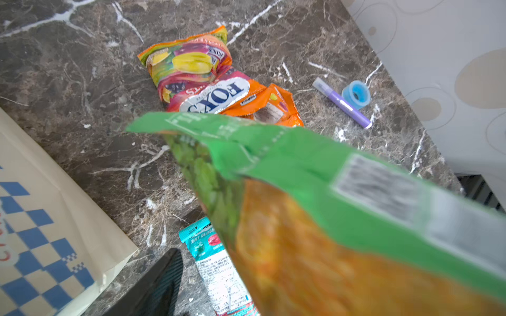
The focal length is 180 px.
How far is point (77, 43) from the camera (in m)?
0.238
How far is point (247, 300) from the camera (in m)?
0.188
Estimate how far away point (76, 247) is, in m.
0.128
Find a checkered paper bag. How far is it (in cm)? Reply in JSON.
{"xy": [66, 249], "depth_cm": 11.9}
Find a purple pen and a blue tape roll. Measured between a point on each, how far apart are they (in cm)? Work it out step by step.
Purple pen: pixel (322, 87), depth ~ 32.2 cm
Blue tape roll: pixel (355, 93), depth ~ 33.6 cm
Offset across the image ~ 7.0 cm
Depth offset = 33.6 - 32.2 = 1.4 cm
Total distance = sqrt(offset across the image**2 + depth offset**2) = sqrt(7.0**2 + 1.4**2) = 7.1 cm
